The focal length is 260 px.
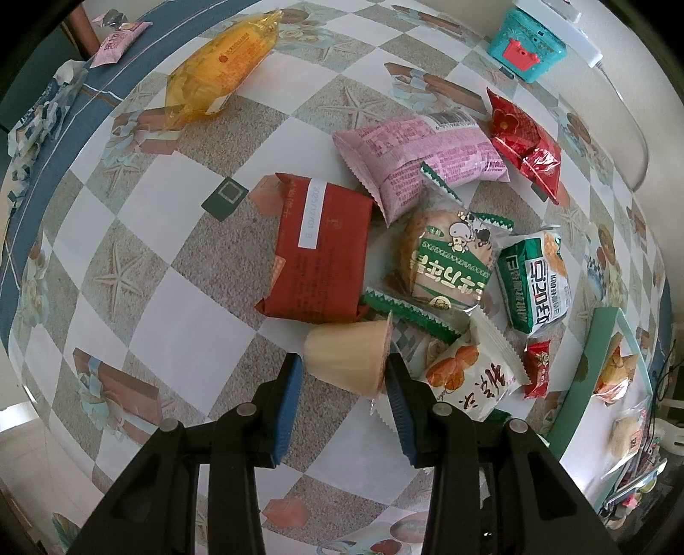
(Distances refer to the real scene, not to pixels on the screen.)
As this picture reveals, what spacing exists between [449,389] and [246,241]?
0.135 meters

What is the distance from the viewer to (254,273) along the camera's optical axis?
0.442 feet

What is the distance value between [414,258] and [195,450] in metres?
0.117

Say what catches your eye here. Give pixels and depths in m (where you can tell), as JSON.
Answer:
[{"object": "dark red pack", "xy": [319, 252], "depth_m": 0.114}, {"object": "teal toy box", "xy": [526, 47]}, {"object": "beige jelly cup", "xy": [349, 357], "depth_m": 0.111}]

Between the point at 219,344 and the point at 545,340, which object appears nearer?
the point at 219,344

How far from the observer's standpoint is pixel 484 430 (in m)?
0.069

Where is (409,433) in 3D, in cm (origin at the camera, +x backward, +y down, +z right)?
(-7.4, 4.5, 2.2)

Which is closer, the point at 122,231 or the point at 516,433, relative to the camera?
the point at 516,433

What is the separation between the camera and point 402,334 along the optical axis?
141 millimetres

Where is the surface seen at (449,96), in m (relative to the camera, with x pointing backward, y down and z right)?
(-0.158, -0.163, 0.090)

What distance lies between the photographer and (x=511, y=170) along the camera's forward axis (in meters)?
0.159

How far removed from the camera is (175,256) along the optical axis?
13.0 centimetres

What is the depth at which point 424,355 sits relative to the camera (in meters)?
0.142

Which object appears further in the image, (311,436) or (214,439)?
(311,436)

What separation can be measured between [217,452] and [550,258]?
195mm

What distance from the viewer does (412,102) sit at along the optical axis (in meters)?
0.153

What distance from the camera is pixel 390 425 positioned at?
13.5 centimetres

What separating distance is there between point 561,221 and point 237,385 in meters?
0.277
